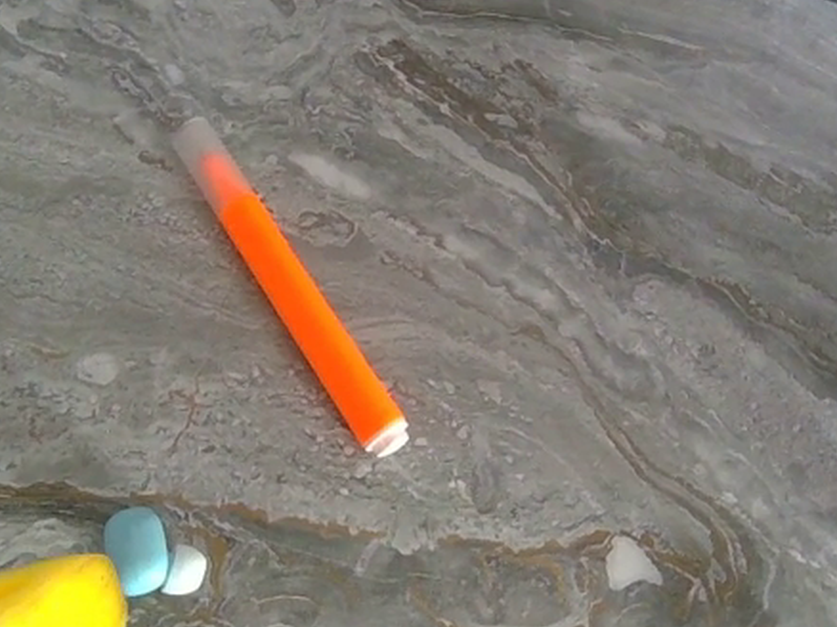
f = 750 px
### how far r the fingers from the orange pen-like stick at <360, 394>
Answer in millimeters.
144mm, roughly.

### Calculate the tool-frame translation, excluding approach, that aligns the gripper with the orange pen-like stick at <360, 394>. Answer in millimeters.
You'd move 40mm left and 52mm down.

